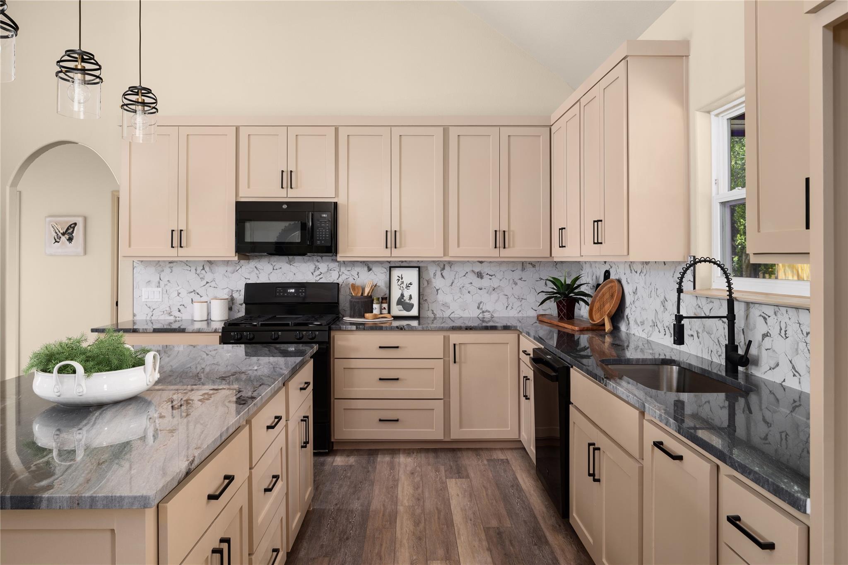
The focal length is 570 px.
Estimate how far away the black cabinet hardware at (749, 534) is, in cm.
124.5
